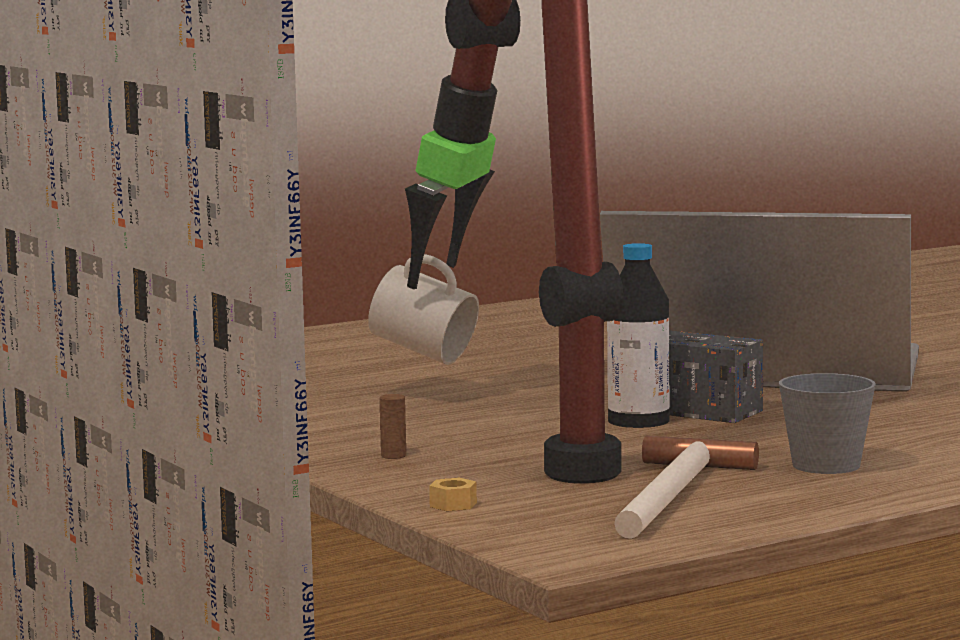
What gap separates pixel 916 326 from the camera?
2.819m

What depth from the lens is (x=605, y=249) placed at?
7.975ft

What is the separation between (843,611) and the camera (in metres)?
4.610

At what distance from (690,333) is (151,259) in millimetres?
796

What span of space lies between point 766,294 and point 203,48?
960 millimetres

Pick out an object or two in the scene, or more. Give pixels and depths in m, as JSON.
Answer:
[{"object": "hammer", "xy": [679, 473], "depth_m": 2.006}, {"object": "cylinder", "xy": [392, 426], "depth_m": 2.168}]

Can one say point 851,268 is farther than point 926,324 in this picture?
No

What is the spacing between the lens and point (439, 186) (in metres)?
2.315

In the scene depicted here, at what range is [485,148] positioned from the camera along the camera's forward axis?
2336mm

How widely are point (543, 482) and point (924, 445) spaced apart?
402 mm

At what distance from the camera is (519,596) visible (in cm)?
178.2

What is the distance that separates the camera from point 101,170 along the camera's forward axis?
1828 millimetres

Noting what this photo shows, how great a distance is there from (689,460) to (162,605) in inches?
20.69

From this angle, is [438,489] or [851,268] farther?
[851,268]

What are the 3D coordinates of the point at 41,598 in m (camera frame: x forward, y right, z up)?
(2.077, -0.417, -0.265)

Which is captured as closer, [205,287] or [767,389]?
[205,287]

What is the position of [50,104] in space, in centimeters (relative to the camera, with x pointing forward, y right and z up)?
(191.2, -37.6, 18.9)

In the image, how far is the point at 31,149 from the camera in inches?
77.37
